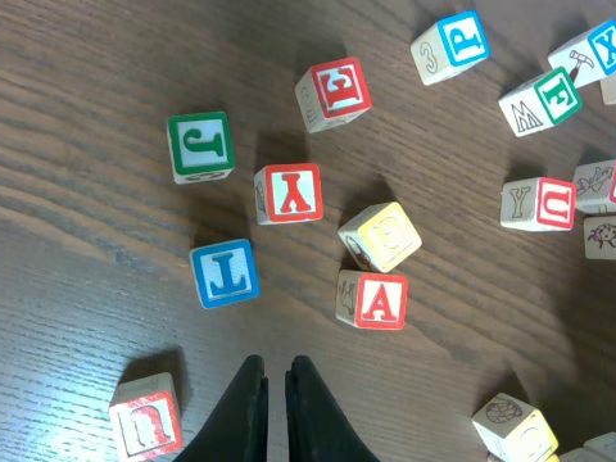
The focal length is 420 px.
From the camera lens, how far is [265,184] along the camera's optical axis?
21.6 centimetres

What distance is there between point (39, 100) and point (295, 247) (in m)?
0.162

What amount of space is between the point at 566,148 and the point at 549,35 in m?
0.083

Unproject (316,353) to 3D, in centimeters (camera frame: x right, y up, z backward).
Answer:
(0.5, -7.4, -25.4)

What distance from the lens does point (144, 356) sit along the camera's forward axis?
0.222m

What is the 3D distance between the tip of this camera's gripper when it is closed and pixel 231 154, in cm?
14.0

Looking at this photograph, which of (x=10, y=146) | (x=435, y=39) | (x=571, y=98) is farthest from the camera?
(x=571, y=98)

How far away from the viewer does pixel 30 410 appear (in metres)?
0.203

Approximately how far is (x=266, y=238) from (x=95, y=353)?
0.113m

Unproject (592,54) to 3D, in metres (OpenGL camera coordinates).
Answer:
(0.187, 0.117, -0.290)

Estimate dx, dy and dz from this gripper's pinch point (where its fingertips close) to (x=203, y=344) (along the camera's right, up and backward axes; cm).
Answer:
(-5.1, -3.1, -13.8)

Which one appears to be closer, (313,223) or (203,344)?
(203,344)

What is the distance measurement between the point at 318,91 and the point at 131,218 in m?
0.124

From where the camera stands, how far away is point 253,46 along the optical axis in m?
0.247

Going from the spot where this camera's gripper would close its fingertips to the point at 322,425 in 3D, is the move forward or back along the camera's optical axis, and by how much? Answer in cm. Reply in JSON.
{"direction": "back", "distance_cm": 3.1}

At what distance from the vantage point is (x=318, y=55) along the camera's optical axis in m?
0.260

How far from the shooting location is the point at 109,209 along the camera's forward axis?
21.9cm

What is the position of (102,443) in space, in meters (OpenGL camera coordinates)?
(-0.111, -0.114, -0.214)

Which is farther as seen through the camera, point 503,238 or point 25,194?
point 503,238

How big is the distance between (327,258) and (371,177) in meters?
0.059

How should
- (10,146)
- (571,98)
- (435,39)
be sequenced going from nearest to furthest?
(10,146) → (435,39) → (571,98)

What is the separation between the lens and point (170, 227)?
229 mm

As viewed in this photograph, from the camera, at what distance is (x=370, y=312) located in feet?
0.761

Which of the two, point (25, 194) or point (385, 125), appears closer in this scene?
point (25, 194)

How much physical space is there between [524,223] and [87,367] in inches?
10.87

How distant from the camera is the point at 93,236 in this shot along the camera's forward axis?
21.6cm

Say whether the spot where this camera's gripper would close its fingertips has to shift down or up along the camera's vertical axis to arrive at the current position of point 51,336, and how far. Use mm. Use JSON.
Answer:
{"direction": "down", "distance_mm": 22}
